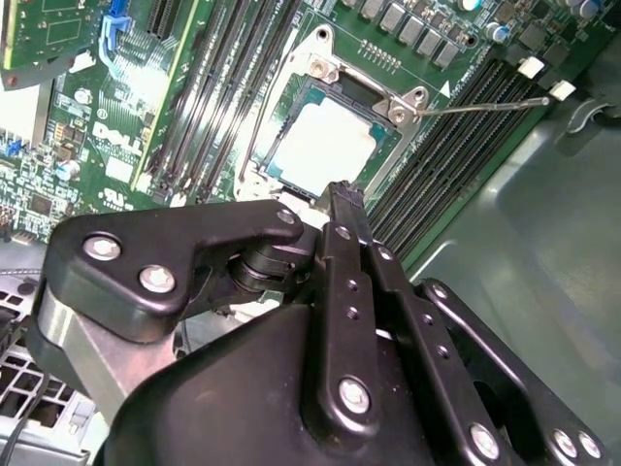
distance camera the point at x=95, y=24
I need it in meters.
about 0.157 m

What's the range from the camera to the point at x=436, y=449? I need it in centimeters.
about 6.8 cm

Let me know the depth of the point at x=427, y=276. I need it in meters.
about 0.236 m

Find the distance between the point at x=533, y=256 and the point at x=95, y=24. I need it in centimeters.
about 21.4 cm

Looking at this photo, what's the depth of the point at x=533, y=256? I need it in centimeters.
about 17.3 cm

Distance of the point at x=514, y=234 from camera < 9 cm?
nope

